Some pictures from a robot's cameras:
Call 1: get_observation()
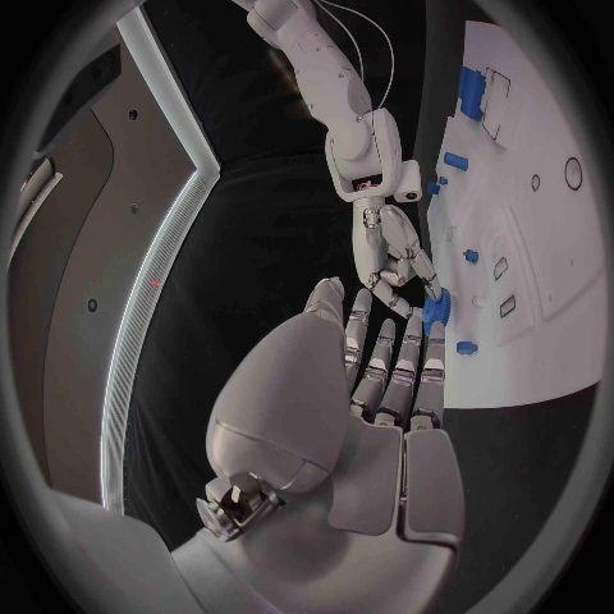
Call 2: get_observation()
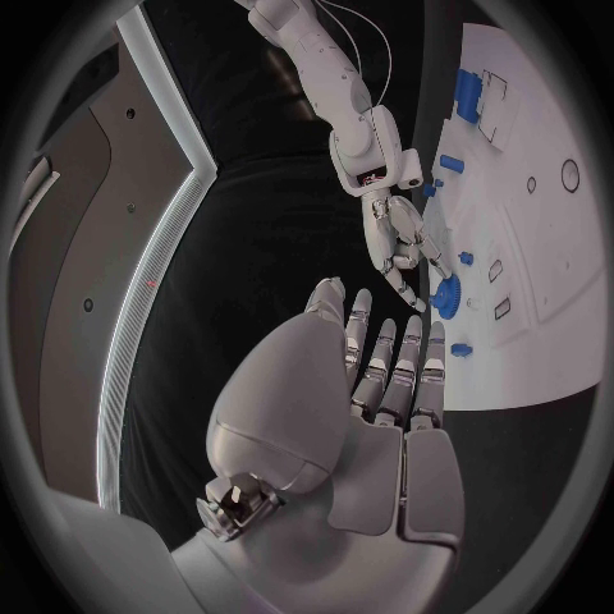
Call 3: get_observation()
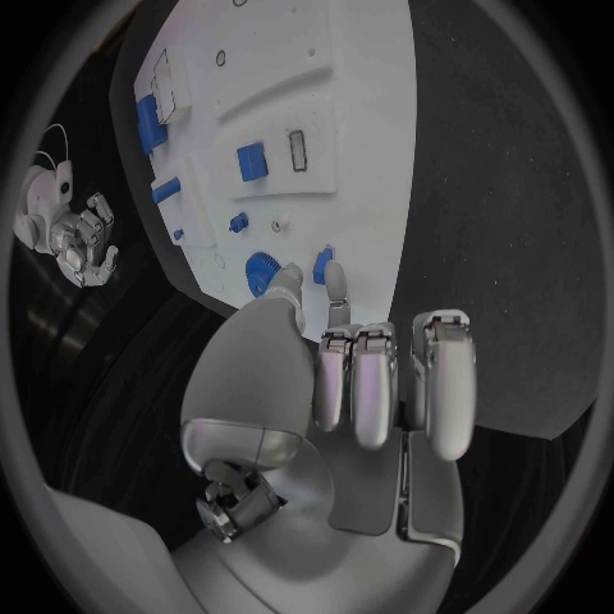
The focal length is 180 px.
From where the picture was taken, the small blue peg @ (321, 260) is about 0.147 m away.
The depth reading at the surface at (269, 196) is 0.149 m.
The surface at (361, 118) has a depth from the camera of 0.084 m.
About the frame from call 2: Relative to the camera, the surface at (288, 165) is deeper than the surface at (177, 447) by 0.351 m.
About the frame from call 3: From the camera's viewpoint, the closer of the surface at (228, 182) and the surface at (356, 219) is the surface at (356, 219).
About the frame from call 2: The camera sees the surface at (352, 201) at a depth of 0.762 m.
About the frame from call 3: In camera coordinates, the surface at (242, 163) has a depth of 0.111 m.
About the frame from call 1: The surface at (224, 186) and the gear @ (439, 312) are 1.551 m apart.
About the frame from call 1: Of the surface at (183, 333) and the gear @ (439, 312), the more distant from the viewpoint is the surface at (183, 333).
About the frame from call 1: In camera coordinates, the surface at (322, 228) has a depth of 0.748 m.
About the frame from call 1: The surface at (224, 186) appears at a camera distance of 1.192 m.
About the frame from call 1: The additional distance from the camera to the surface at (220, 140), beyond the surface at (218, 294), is 0.287 m.
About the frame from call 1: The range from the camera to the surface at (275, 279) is 0.743 m.
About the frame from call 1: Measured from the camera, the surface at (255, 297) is 0.751 m away.
